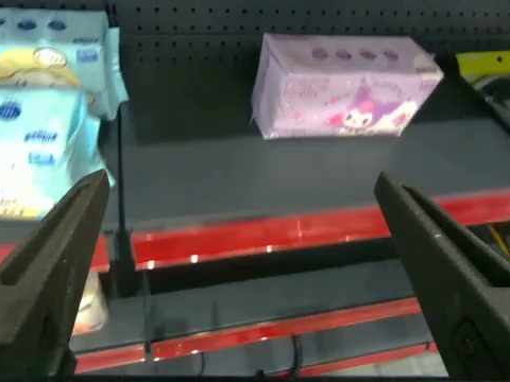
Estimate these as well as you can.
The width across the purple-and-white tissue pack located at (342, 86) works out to 122 millimeters.
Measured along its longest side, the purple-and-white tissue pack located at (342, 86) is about 215 millimeters.
